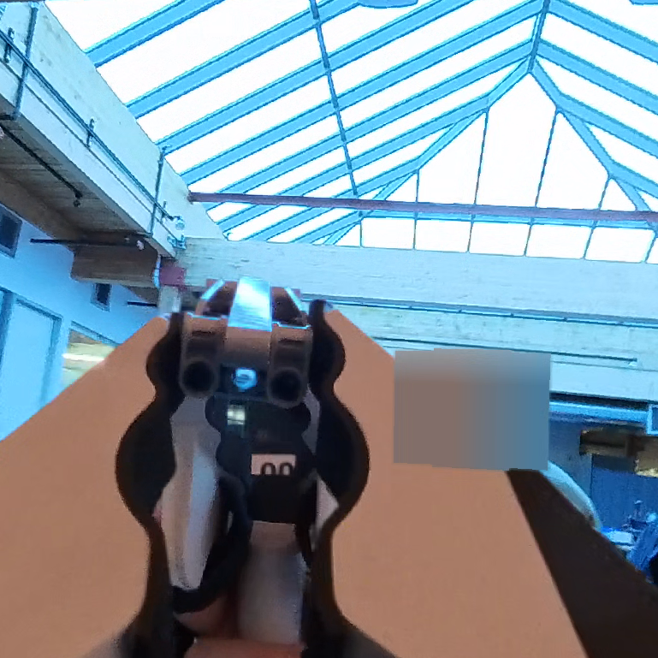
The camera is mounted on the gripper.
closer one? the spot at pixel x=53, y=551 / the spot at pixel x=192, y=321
spot at pixel x=53, y=551
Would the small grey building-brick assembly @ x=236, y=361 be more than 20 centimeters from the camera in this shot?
no
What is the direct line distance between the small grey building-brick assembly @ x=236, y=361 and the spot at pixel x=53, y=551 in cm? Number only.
5.2
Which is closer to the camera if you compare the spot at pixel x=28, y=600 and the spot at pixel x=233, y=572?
spot at pixel x=28, y=600
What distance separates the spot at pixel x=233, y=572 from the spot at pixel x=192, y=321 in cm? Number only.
13.8
